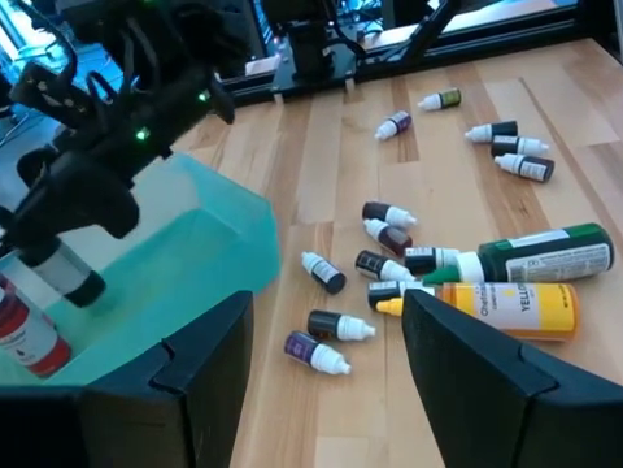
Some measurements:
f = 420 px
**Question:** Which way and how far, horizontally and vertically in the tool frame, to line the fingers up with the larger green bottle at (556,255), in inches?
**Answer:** The gripper should go 6.4 inches to the right and 1.9 inches down.

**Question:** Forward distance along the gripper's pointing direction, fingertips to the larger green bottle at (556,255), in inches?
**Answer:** 6.2 inches forward.

